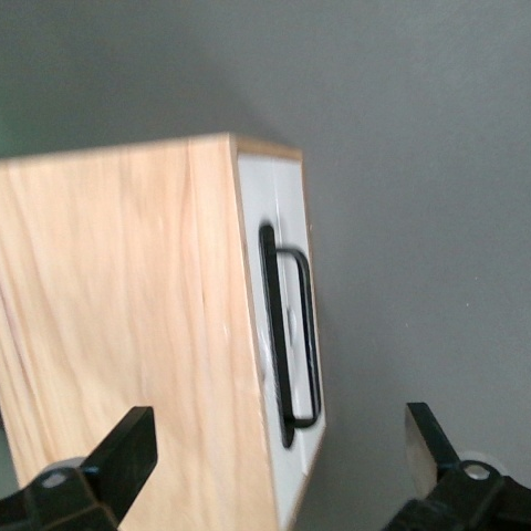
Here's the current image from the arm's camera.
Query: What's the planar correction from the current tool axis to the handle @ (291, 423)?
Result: To line the gripper up with the handle @ (291, 423) in its own frame, it should move 0.6 cm to the left and 9.5 cm down.
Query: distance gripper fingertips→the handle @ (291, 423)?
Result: Right now, the handle @ (291, 423) is 23.4 cm from the gripper tips.
